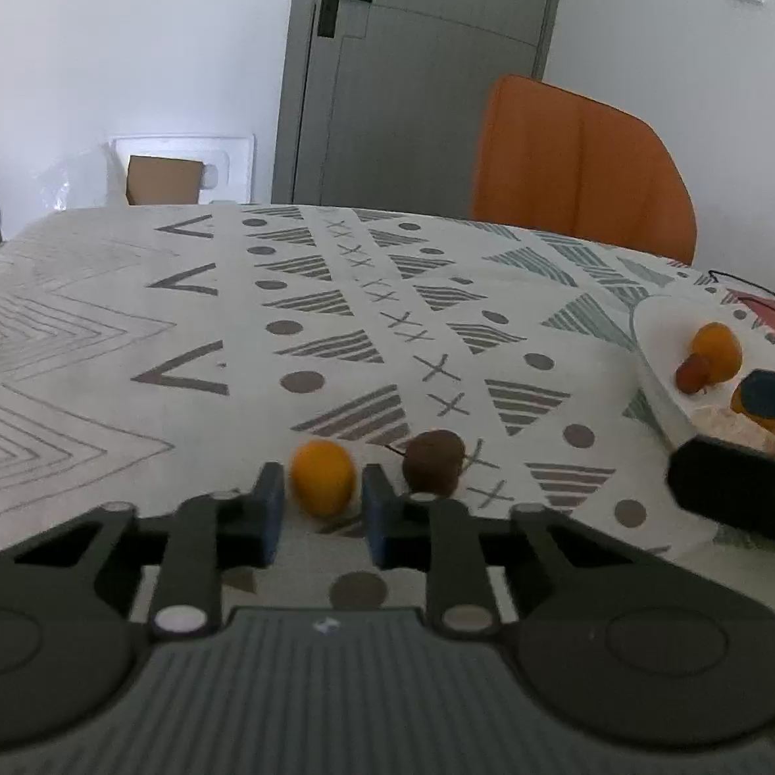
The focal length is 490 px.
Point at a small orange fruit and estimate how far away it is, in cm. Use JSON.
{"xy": [322, 477], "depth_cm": 15.3}
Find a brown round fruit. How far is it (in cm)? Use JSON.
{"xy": [434, 461], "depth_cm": 16.9}
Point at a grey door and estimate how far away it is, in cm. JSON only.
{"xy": [423, 58], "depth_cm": 134.6}
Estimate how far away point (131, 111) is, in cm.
132.3
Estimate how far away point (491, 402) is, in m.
0.220
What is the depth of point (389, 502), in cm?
10.9
